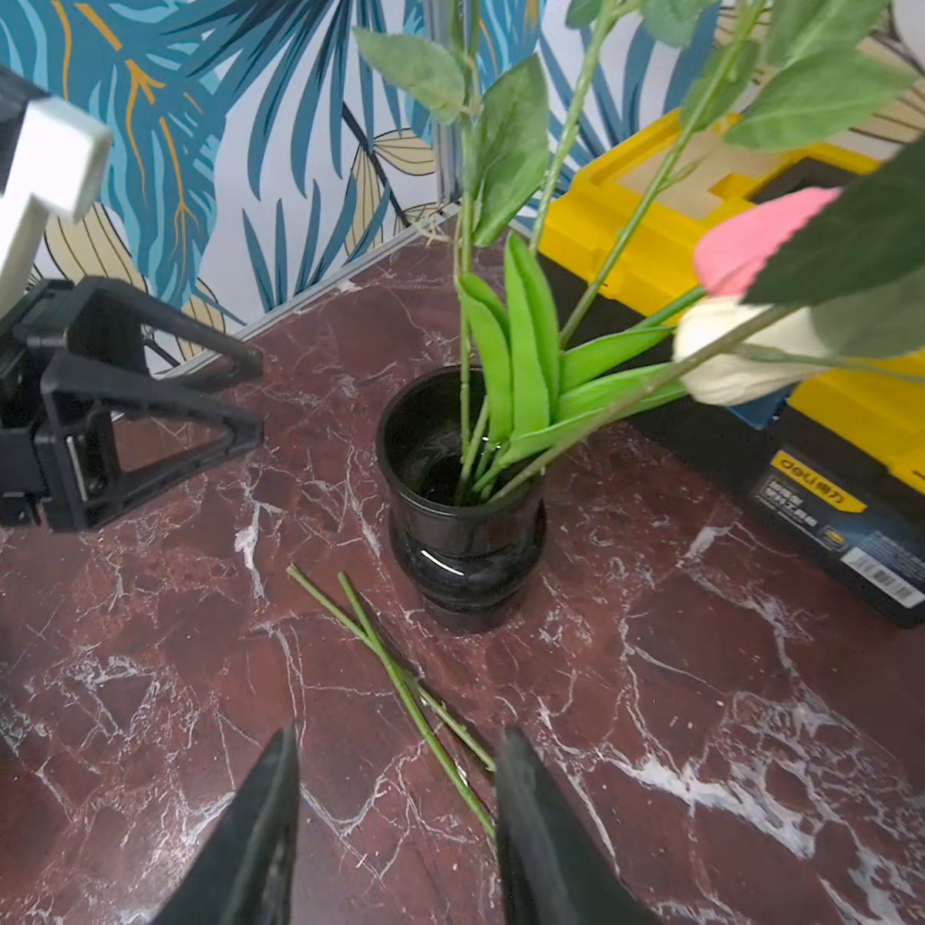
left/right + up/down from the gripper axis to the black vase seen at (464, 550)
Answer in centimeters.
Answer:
It's 4 centimeters to the right and 9 centimeters down.
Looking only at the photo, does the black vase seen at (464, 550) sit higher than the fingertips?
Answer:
Yes.
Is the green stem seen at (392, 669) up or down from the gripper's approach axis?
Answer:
In gripper coordinates, the vertical direction toward the green stem seen at (392, 669) is down.
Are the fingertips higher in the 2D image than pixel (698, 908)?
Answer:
Yes.
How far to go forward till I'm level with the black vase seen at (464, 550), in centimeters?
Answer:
17 centimeters in the pointing direction.
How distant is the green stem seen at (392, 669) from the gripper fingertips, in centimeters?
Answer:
30 centimeters, roughly.
